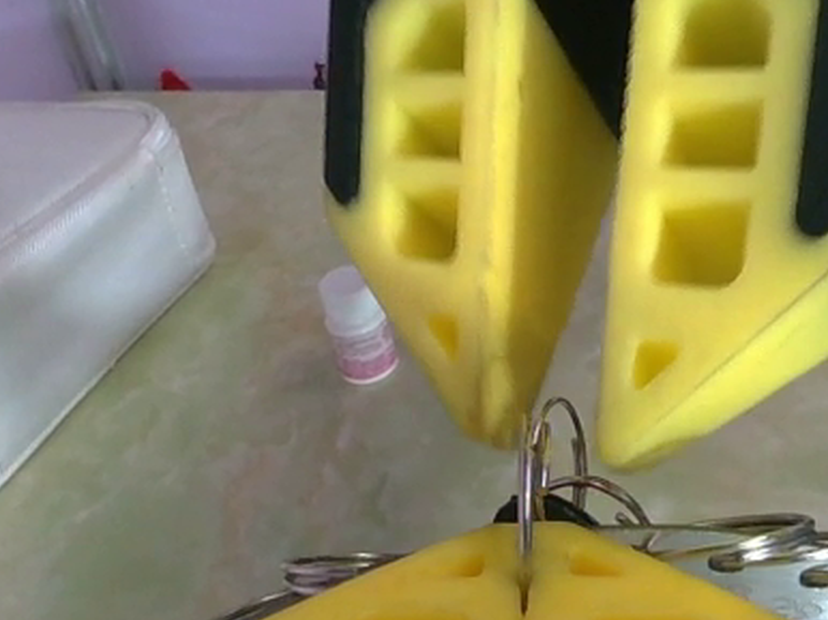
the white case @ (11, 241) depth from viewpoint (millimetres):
372
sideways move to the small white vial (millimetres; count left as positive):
+78
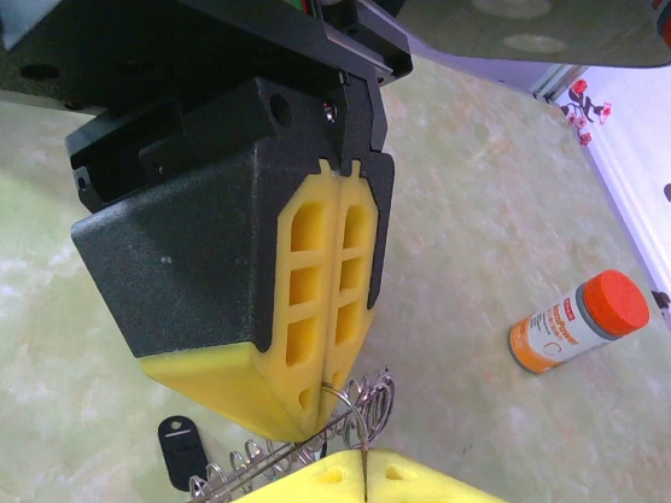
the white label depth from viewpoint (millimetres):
388
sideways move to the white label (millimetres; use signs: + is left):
-168
